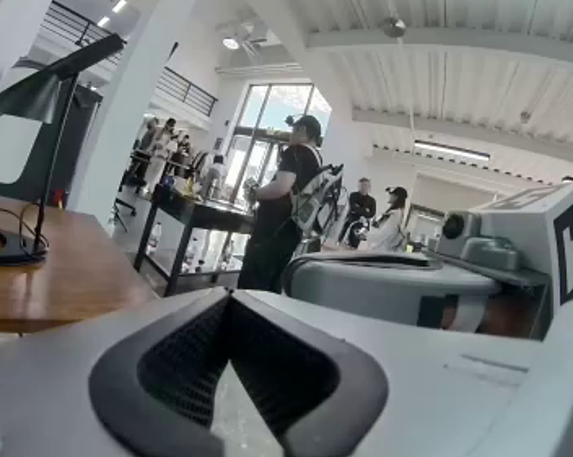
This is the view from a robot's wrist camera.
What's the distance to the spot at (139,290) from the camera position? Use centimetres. Approximately 51.4 cm.
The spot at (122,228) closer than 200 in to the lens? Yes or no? Yes.
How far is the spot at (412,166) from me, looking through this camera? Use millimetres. Approximately 5147 mm.
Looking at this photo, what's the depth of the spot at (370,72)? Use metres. Approximately 2.679 m.
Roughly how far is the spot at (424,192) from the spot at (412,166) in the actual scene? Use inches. Approximately 24.5 in.
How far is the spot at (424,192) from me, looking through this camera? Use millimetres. Approximately 5259 mm.
